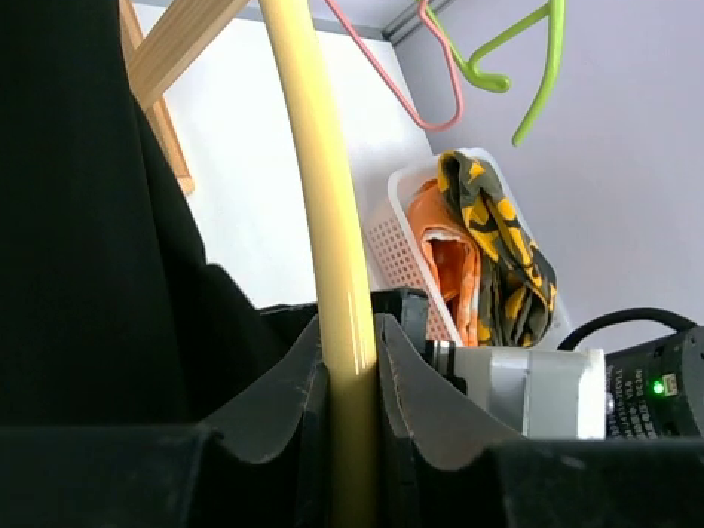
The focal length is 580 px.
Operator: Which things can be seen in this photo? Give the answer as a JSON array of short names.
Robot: ["yellow hanger", "pink hanger", "green hanger", "black fabric", "plastic basket", "orange cloth", "patterned cloth", "wooden bars", "gripper"]
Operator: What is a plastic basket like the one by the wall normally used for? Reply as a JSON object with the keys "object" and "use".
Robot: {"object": "plastic basket", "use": "storing or carrying items"}
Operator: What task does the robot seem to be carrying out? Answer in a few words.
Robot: Handling a clothes hanger
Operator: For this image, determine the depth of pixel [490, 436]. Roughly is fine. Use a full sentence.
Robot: From the look of it, pixel [490, 436] is 78 millimetres from the camera.
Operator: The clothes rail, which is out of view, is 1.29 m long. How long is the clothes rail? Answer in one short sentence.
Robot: The clothes rail is 1.29 m long.
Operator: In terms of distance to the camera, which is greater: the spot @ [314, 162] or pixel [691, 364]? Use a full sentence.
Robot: For the spot @ [314, 162] versus pixel [691, 364], the deeper object is pixel [691, 364].
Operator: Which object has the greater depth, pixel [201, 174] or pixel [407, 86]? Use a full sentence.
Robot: Measured from the camera, the farther of pixel [201, 174] and pixel [407, 86] is pixel [407, 86].
